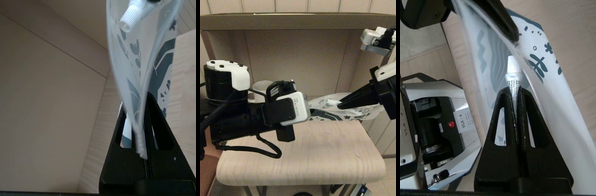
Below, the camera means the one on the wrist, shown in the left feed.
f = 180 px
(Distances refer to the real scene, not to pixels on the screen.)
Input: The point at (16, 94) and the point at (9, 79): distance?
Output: 3.1 cm
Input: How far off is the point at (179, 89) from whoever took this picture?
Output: 28.6 cm
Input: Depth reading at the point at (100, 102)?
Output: 46.9 cm
